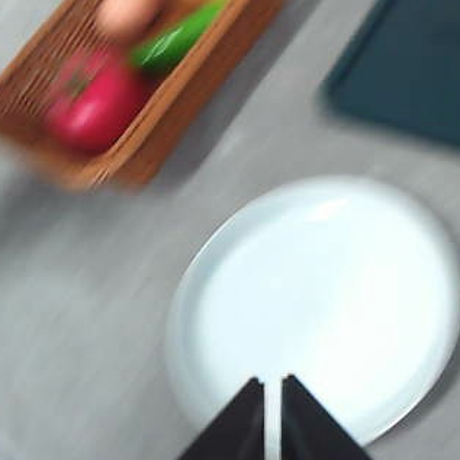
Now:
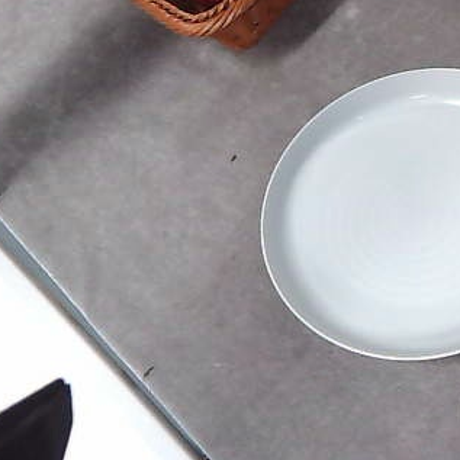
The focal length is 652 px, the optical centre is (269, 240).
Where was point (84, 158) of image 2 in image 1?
[0, 308]
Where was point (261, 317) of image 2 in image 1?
[184, 438]
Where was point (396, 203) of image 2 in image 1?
[295, 307]
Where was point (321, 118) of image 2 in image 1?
[216, 238]
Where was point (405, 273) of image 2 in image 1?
[312, 372]
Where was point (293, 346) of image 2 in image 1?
out of view
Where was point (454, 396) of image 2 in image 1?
out of view
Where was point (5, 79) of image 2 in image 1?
out of view
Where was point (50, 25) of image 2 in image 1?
out of view
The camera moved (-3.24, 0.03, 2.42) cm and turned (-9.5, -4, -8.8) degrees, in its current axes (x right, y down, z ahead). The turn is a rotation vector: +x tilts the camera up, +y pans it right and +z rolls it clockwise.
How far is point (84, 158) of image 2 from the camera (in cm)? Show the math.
Match in image 1: (0, 308)
Lens distortion: small
Corrected for the turn = (0, 308) rotated by (9.5, 4, 8.8) degrees = (53, 162)
Parallax in x = 53 - 84 = -31 px
Pixels from centre = 53 - 269 = -216 px
Depth = (focal length * move right - pixels from centre * move ahead) / parallax = (652 * (-3.24) - (-216) * 2.42) / (-31) = (-2112.48 - (-522.72)) / (-31) = -1589.76 / (-31) = 51.3 cm
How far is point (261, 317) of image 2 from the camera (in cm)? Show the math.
Match in image 1: (184, 438)
Lens distortion: small
Corrected for the turn = (184, 438) rotated by (9.5, 4, 8.8) degrees = (212, 313)
Parallax in x = 212 - 261 = -49 px
Pixels from centre = 212 - 269 = -57 px
Depth = (focal length * move right - pixels from centre * move ahead) / parallax = (652 * (-3.24) - (-57) * 2.42) / (-49) = (-2112.48 - (-137.94)) / (-49) = -1974.54 / (-49) = 40.3 cm
